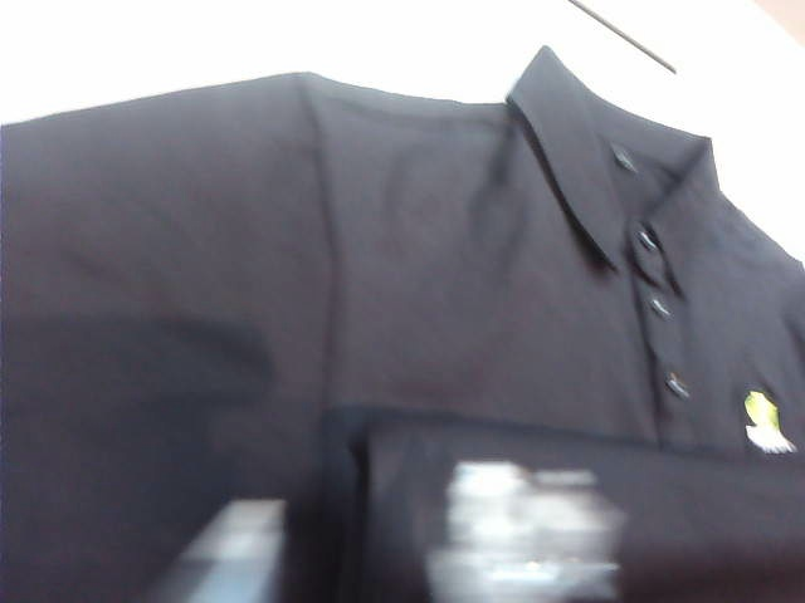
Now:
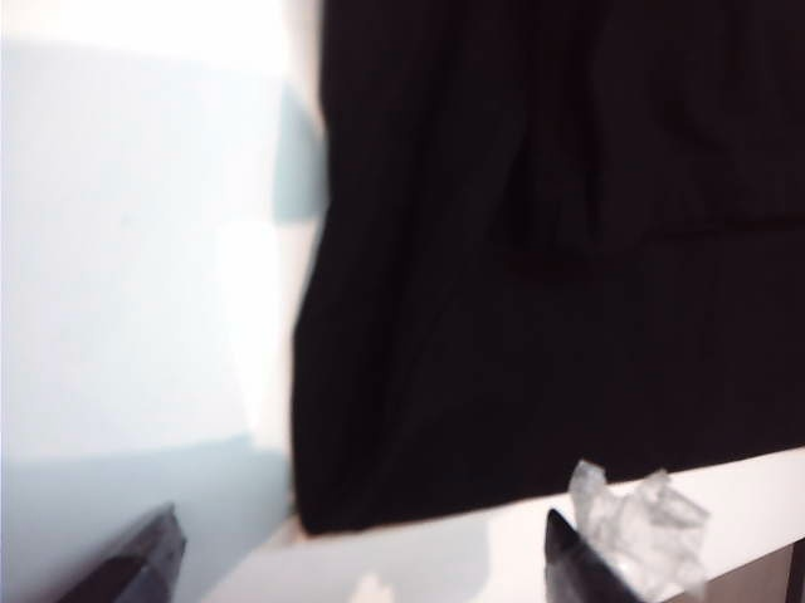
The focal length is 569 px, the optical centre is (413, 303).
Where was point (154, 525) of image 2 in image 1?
on the gripper
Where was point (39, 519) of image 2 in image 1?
out of view
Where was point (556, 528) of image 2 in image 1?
on the gripper
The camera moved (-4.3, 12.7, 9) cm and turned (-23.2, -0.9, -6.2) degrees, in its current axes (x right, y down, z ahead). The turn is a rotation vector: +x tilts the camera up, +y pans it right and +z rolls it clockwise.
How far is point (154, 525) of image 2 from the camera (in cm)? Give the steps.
Match in image 1: it moves with the camera, so can't triangulate
Depth ~ 8.8 cm
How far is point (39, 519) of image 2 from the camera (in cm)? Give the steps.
Match in image 1: out of view, so can't triangulate
Depth ~ 9.6 cm
